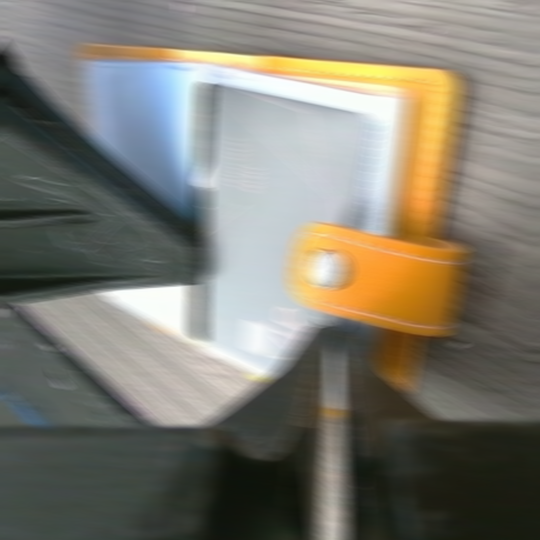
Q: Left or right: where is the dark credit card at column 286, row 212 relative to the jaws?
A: left
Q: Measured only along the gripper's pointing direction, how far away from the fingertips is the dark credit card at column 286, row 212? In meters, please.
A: 0.026
